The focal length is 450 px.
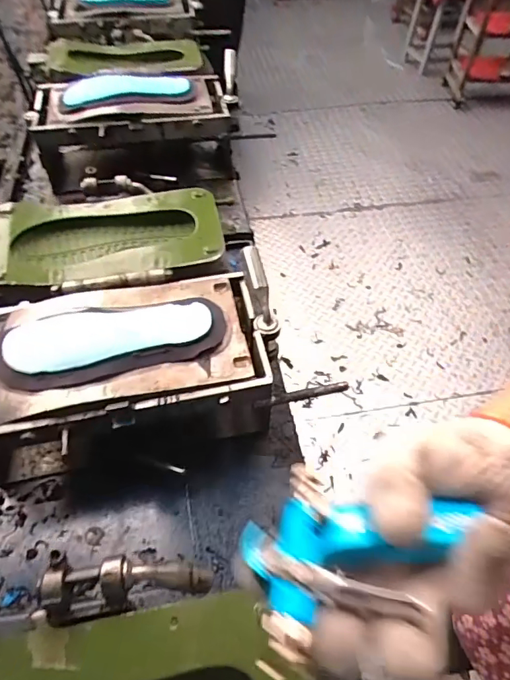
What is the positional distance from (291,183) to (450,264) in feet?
3.400

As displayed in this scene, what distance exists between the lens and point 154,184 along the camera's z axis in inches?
42.66

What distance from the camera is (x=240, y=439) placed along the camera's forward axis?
0.668 m

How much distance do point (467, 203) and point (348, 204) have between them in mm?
655

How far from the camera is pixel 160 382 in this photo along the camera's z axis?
0.530m

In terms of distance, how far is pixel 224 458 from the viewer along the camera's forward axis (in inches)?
25.58

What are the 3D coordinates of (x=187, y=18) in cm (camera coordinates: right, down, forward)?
(-23.3, -110.4, 156.0)

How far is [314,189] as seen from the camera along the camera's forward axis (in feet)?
8.197

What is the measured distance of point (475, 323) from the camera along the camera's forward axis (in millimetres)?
1778

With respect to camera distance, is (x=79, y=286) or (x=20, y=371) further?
(x=79, y=286)

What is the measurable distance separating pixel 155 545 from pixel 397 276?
1.670 metres

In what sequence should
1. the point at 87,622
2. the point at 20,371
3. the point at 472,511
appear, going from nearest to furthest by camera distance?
the point at 472,511
the point at 87,622
the point at 20,371

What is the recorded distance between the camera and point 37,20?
2.168 m

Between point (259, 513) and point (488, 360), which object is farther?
point (488, 360)

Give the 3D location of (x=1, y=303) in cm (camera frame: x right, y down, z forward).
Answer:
(-36.2, -5.2, 64.8)

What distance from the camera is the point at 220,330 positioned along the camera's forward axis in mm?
573

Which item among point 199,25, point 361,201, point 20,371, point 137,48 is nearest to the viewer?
point 20,371

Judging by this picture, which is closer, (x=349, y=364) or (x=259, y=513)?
(x=259, y=513)

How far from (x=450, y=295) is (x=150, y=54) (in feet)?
4.585

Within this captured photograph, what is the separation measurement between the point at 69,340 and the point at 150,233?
11.08 inches

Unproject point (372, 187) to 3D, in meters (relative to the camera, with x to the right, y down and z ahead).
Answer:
(0.657, -0.852, 2.529)

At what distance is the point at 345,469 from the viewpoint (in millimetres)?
1368

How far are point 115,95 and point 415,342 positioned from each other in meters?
1.283
